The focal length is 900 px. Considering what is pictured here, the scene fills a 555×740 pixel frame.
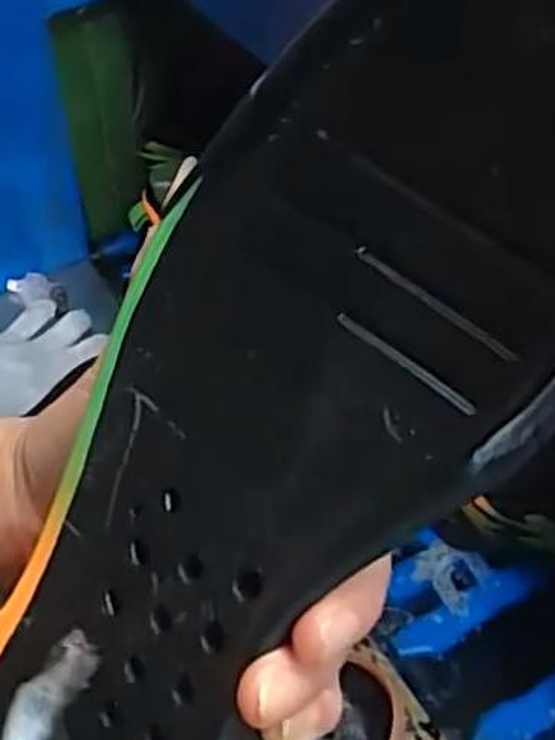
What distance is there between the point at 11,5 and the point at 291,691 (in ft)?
1.874

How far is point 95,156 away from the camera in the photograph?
2.427ft

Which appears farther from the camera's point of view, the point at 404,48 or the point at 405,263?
the point at 405,263

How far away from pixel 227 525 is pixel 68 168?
1.912 feet

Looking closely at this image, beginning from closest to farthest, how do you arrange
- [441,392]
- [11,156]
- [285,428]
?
[441,392] < [285,428] < [11,156]

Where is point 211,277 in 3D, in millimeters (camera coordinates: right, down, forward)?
(-16, -23, 223)

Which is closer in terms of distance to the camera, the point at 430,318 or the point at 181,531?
the point at 430,318

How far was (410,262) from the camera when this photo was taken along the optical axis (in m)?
0.200

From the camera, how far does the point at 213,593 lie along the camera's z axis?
0.228 meters

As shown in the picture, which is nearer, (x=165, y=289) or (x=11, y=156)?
(x=165, y=289)

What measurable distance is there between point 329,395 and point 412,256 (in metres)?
0.039

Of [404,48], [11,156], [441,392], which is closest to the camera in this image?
[404,48]

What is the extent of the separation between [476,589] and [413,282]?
49.8 cm

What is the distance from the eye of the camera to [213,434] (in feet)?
0.759

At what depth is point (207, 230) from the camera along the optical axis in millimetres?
218

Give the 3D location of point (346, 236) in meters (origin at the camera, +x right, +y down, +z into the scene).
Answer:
(0.016, -0.031, 0.206)

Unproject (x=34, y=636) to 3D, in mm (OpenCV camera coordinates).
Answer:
(-68, 74, 255)

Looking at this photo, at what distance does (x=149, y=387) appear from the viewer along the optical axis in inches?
9.24

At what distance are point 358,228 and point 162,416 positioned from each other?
2.85 inches

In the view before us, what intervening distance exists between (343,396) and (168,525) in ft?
0.195

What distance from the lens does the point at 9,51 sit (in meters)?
0.655

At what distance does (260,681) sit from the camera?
20.4 cm

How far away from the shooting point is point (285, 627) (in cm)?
20.9
